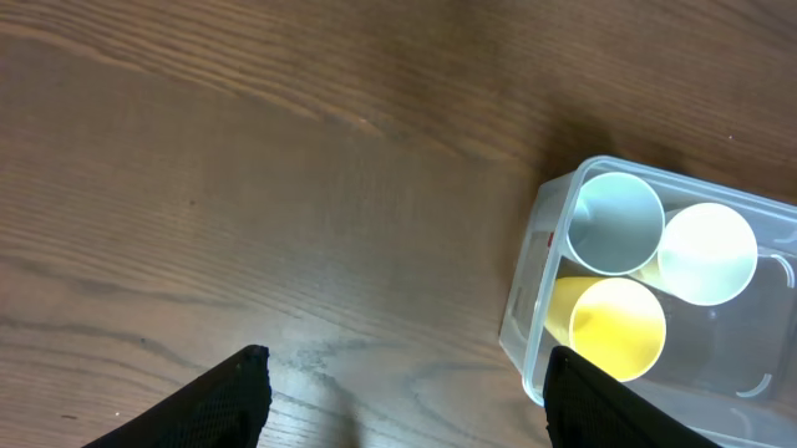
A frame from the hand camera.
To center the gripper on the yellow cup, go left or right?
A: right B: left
A: right
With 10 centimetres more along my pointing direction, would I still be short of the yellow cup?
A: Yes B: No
A: Yes
